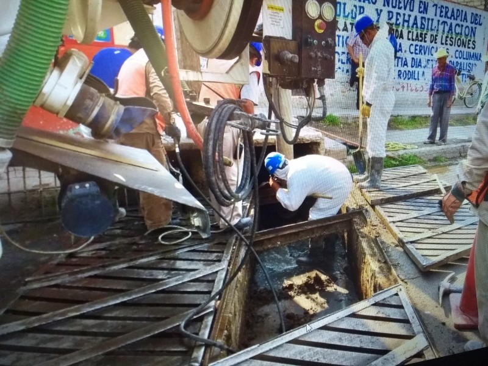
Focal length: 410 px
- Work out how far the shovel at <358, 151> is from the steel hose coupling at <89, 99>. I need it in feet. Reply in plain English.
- About 9.7 feet, straight-line.
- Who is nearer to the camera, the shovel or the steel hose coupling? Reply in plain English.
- the steel hose coupling
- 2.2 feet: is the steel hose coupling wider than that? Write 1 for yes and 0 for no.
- 0
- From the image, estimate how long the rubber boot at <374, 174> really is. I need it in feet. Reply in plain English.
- Approximately 1.1 feet.
